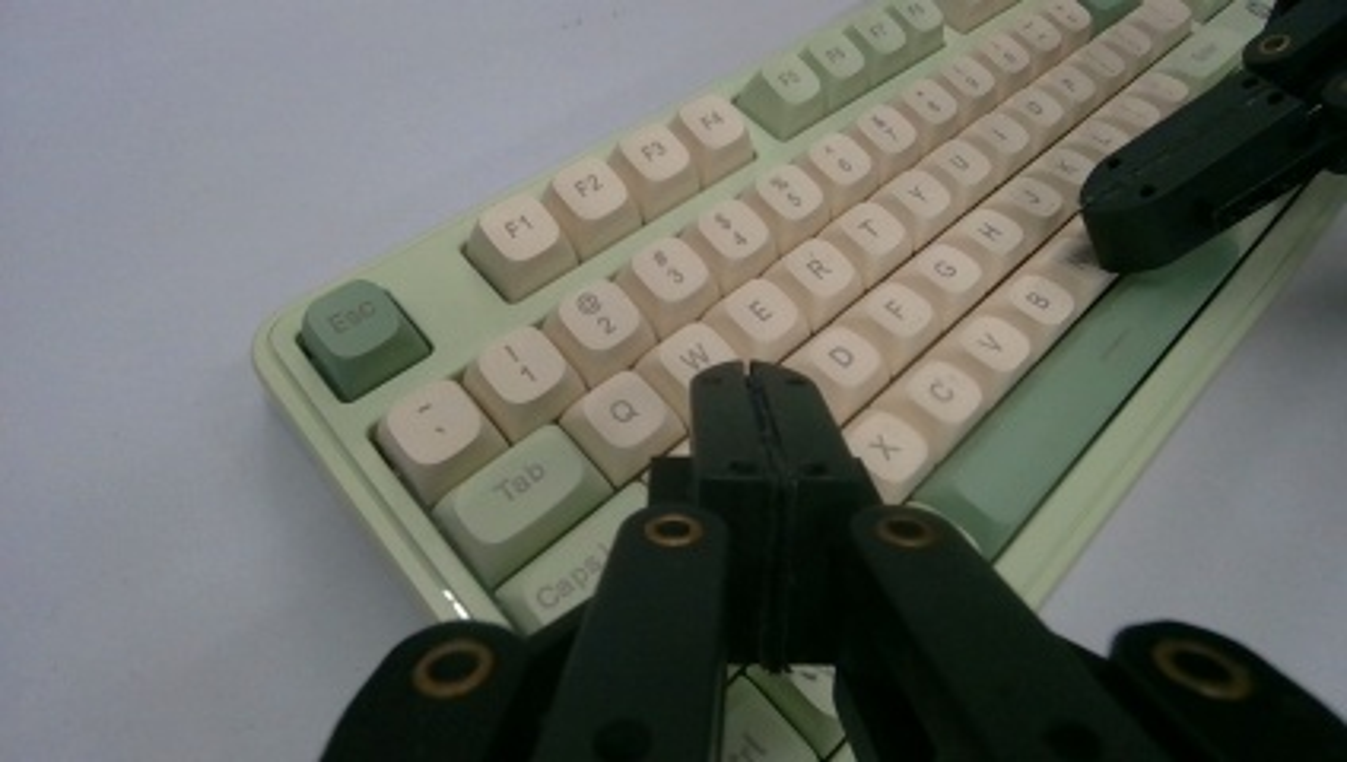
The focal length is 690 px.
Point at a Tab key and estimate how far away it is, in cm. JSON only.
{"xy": [519, 484], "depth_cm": 12.1}
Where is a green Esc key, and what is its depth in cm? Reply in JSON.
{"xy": [360, 328], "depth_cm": 12.9}
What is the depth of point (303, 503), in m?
0.149
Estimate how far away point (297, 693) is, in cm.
12.9
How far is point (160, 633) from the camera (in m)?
0.133
